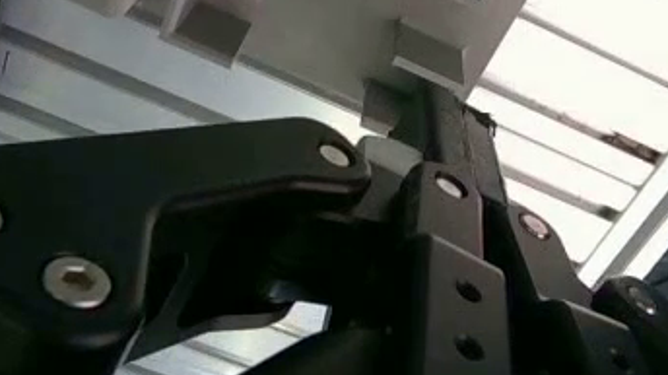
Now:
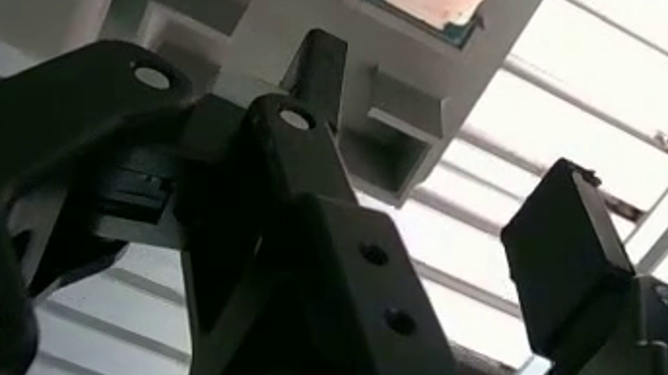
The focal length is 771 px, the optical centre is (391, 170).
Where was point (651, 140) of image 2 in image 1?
out of view
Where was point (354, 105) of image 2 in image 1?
[377, 55]
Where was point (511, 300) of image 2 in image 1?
hidden
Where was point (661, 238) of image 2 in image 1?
out of view
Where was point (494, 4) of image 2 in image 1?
out of view
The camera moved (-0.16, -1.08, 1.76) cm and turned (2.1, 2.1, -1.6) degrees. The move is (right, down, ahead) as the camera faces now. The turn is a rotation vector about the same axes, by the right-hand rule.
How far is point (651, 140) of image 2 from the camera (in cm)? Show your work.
Match in image 1: out of view, so can't triangulate
Depth by eye ≈ 36.1 cm
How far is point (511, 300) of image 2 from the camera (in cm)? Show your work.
Match in image 1: hidden, so can't triangulate
Depth by eye ≈ 40.9 cm
